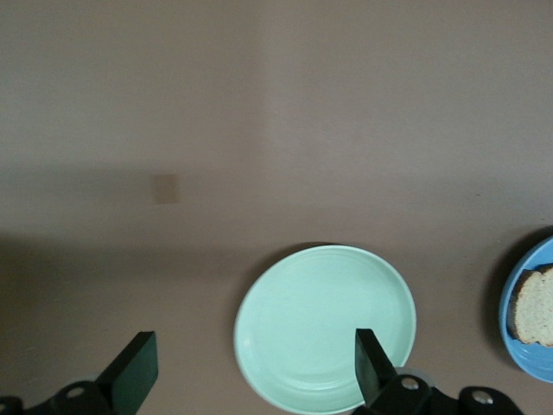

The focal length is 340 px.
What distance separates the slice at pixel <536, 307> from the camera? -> About 0.400 metres.
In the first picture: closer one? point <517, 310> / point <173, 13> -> Point <173, 13>.
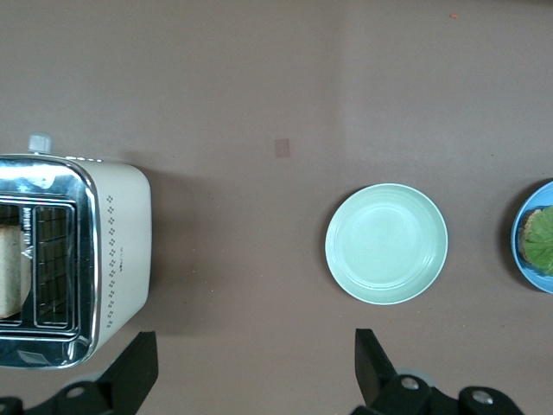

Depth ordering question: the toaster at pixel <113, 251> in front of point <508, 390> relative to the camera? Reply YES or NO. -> YES.
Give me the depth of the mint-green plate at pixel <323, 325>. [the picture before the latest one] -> About 0.381 metres.
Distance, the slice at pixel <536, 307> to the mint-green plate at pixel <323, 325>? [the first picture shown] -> About 0.261 metres.
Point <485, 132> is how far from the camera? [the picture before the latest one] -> About 0.375 metres.
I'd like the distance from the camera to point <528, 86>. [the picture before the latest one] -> About 0.372 metres.
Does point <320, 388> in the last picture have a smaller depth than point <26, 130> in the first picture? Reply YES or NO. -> NO.
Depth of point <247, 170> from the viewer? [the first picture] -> About 0.350 metres.
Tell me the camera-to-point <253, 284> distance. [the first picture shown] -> About 0.371 metres.
